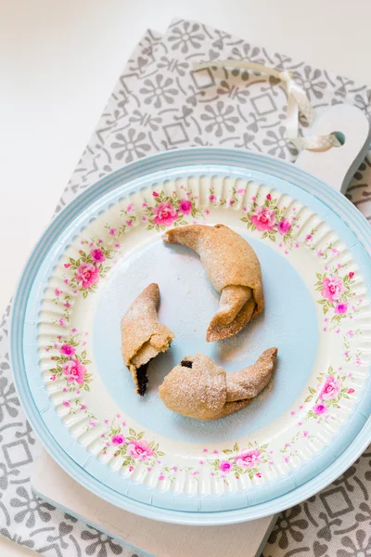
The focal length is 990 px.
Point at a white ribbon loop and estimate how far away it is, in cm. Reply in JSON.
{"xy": [293, 105], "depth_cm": 68.6}
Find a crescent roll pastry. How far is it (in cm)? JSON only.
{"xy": [214, 386], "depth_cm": 58.1}
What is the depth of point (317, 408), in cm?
59.3
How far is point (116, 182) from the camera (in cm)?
66.1
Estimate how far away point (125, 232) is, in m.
0.655
